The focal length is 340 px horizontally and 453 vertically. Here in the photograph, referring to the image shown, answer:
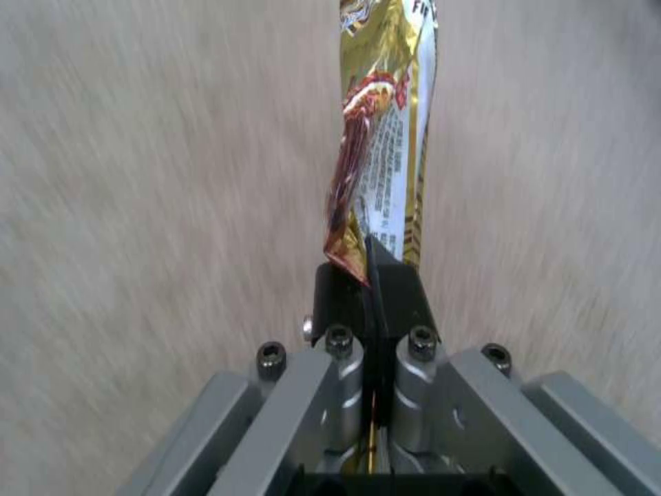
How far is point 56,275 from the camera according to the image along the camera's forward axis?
0.14 m

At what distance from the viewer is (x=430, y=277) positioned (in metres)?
0.17

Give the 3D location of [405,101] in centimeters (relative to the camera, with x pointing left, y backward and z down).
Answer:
(-2.8, -12.6, -4.2)

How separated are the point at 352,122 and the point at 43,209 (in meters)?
0.14

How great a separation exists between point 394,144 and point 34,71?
202 mm

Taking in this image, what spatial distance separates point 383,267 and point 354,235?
16 millimetres

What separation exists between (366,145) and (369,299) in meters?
0.04

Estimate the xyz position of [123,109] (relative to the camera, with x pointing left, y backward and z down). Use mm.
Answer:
(115, -185, -58)

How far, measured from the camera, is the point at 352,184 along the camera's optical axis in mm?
129

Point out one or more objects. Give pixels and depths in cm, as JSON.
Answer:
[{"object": "thin yellow snack wrapper", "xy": [382, 138], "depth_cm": 12.7}]

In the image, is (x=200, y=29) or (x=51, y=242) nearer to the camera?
(x=51, y=242)

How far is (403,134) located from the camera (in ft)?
0.42

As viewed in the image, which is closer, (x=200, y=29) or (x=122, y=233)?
(x=122, y=233)

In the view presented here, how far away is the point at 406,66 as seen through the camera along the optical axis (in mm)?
124

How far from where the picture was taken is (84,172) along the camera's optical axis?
0.541 feet

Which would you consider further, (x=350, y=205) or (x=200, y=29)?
(x=200, y=29)

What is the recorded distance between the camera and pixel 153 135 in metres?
0.18

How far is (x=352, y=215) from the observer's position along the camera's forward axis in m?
0.13
